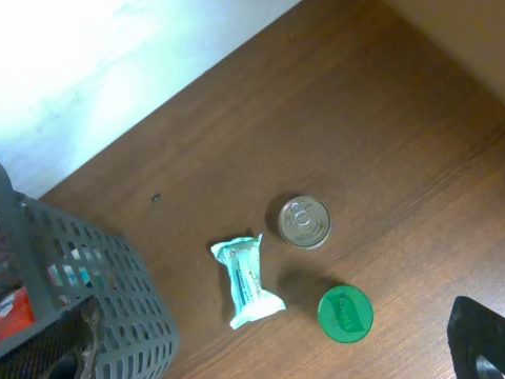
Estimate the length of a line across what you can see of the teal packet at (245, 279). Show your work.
Physical span ≈ 11.5 cm
Opposite edges: (233, 241), (258, 318)
Span in the image = √((258 - 233)² + (318 - 241)²) = 81 px
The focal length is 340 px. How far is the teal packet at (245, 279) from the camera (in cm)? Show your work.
Distance from the camera = focal length · physical span / span in the image = 340 · 11.5 / 81 = 48.3 cm
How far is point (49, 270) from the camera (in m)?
0.319
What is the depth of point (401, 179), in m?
0.516
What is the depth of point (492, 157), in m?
0.502
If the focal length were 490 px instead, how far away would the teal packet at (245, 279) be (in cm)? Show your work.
Distance from the camera = focal length · physical span / span in the image = 490 · 11.5 / 81 = 69.6 cm
